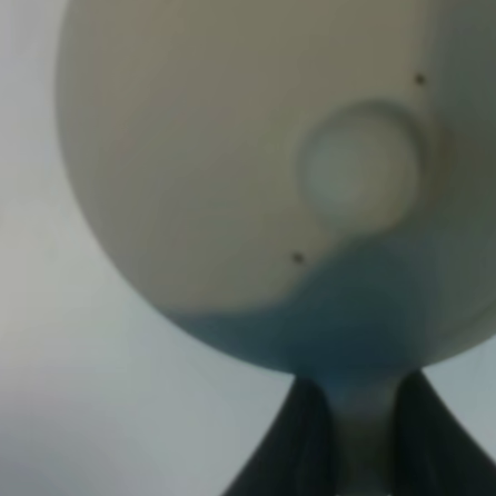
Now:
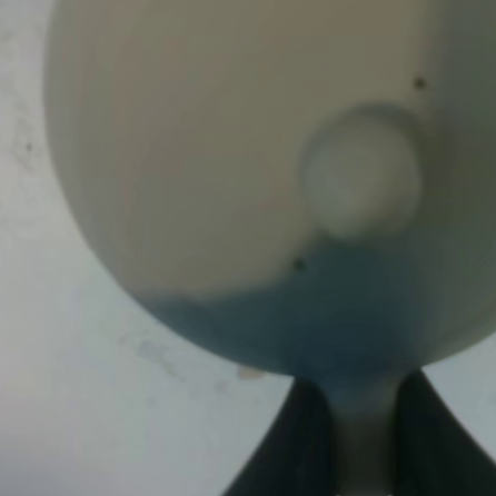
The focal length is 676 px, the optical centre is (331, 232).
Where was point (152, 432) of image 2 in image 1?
[185, 373]
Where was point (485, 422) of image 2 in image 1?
[461, 370]
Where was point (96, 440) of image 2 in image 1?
[138, 380]
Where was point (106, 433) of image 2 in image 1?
[146, 374]
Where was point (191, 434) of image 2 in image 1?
[217, 376]
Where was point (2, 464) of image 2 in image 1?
[58, 400]
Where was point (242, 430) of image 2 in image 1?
[260, 374]
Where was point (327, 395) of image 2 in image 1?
on the gripper
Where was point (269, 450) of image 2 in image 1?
on the gripper
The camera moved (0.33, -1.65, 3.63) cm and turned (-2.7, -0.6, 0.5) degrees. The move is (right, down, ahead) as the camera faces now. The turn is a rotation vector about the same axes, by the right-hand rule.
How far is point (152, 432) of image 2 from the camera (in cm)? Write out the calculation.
Match in image 1: (185, 373)
Lens distortion: small
Without the rotation = (185, 373) rotated by (2.7, 0.6, -0.5) degrees = (195, 341)
Parallax in y = 341 - 432 = -91 px
Pixels from centre = 341 - 232 = 109 px
Depth = (focal length * move down - pixels from centre * move ahead) / parallax = (676 * (-1.65) - 109 * 3.63) / (-91) = (-1115.4 - 395.67) / (-91) = -1511.07 / (-91) = 16.6 cm
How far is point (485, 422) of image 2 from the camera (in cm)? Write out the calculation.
Match in image 1: (461, 370)
Lens distortion: small
Without the rotation = (461, 370) rotated by (2.7, 0.6, -0.5) degrees = (468, 336)
Parallax in y = 336 - 422 = -86 px
Pixels from centre = 336 - 232 = 104 px
Depth = (focal length * move down - pixels from centre * move ahead) / parallax = (676 * (-1.65) - 104 * 3.63) / (-86) = (-1115.4 - 377.52) / (-86) = -1492.92 / (-86) = 17.4 cm
